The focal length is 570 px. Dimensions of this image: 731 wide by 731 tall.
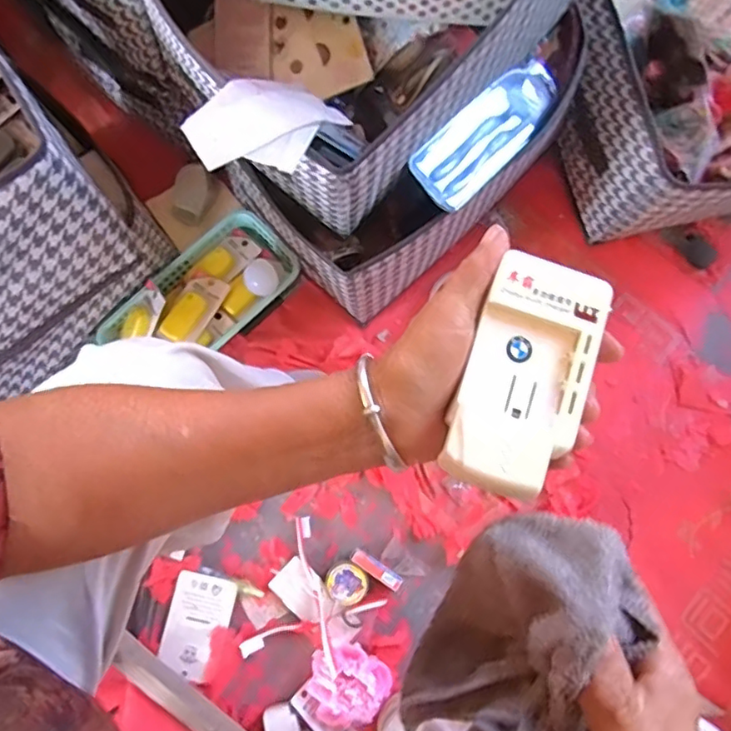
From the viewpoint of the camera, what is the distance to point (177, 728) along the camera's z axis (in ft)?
2.22

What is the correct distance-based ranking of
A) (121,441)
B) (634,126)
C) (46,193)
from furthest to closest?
(634,126) > (46,193) > (121,441)

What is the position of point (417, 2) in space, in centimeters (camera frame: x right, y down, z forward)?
(4.8, -33.5, 52.8)

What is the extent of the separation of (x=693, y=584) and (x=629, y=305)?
36.7 centimetres

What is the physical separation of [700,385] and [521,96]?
0.44 m

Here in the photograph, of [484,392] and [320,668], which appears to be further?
[320,668]

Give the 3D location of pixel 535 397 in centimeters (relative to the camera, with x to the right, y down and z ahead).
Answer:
(8.1, 1.5, 27.3)

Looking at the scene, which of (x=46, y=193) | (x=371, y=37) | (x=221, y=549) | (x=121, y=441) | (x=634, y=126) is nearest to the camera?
(x=121, y=441)

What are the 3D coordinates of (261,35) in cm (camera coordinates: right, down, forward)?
(-10.6, -33.5, 58.1)

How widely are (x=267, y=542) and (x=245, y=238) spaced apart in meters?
0.41

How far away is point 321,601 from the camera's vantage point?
69.5cm

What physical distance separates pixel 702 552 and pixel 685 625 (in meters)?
0.09

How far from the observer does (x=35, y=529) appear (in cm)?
25.0

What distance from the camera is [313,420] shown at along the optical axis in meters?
0.27

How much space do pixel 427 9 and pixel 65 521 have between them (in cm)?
52.8

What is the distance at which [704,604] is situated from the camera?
702mm

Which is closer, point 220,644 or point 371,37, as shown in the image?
point 371,37

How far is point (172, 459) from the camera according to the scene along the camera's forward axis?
0.867 ft

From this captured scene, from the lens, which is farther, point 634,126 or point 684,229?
point 684,229

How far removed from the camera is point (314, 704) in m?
0.68

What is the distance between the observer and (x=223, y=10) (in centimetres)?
58.8

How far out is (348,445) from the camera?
0.919ft

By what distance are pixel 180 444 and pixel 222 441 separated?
0.063 feet
